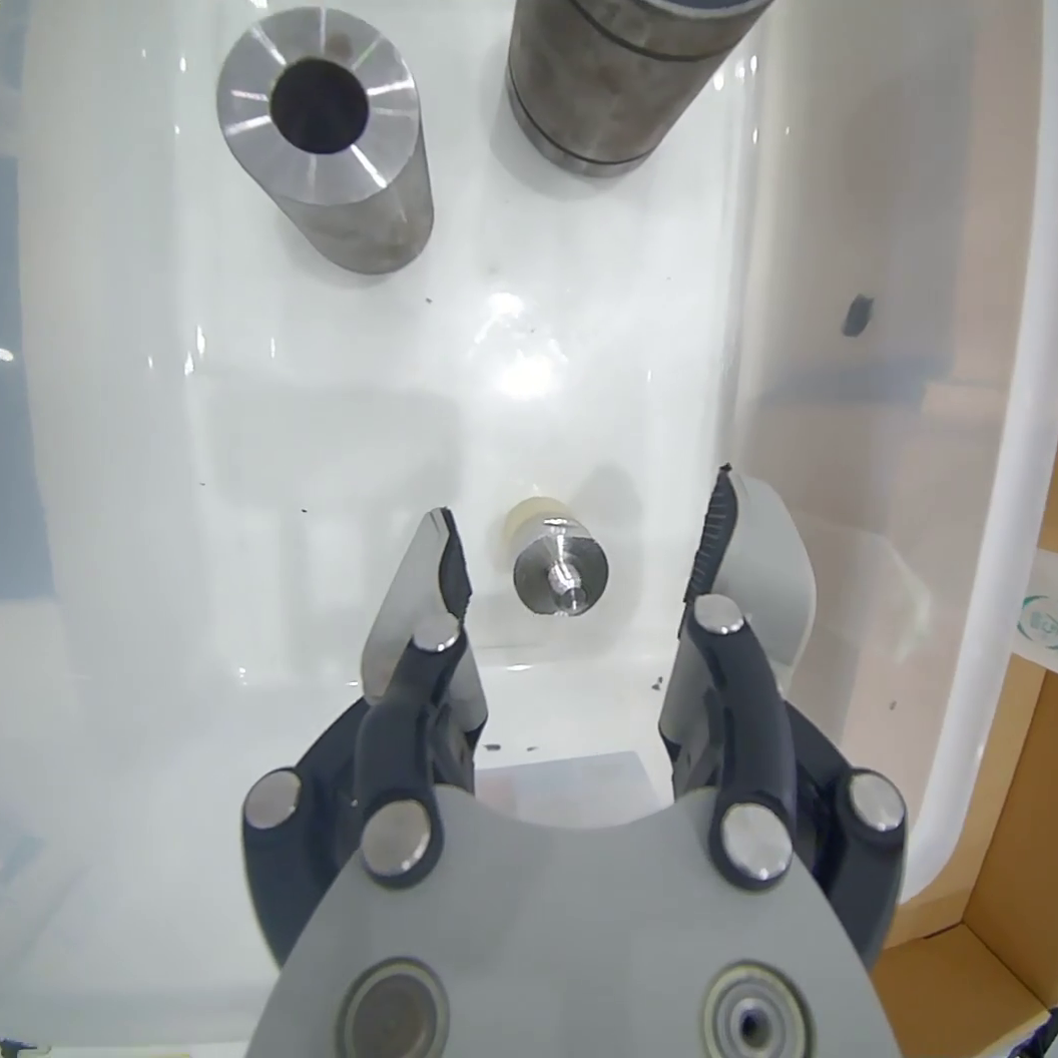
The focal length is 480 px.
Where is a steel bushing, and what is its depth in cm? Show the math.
Location: (324, 151)
Edge pixels: (271, 197), (410, 72)
Apparent size = sqrt((410 - 271)^2 + (197 - 72)^2) = 187 px
Physical size: about 3.7 cm
Distance from the camera = focal length * physical size / apparent size = 480 * 3.7 / 187 = 9.5 cm
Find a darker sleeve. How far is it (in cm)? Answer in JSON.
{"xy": [623, 70], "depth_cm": 9.7}
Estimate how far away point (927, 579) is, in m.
0.103
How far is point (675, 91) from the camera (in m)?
0.106
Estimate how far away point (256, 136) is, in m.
0.086
